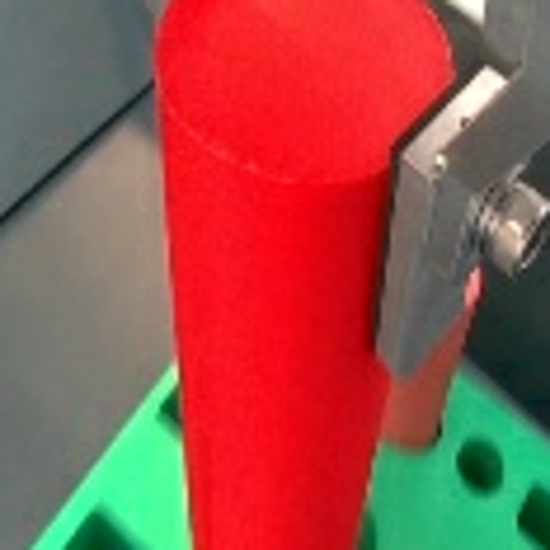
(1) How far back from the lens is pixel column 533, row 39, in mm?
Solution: Around 102 mm.
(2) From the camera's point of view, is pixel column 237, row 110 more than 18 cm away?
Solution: No.
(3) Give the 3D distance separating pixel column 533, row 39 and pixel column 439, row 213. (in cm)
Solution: Around 2.2 cm.
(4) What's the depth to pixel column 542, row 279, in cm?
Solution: Around 43.7 cm.
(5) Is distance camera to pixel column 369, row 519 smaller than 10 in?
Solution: No.
